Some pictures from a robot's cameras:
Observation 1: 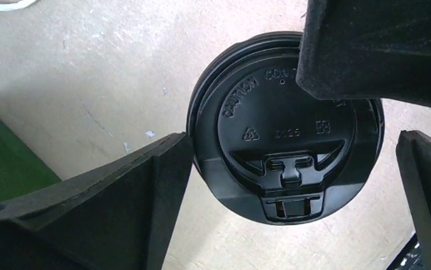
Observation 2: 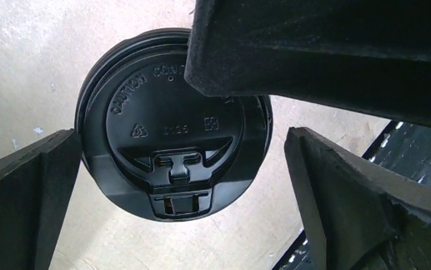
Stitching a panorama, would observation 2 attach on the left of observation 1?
No.
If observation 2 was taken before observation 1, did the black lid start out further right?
No.
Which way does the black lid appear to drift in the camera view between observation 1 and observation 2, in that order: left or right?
Left.
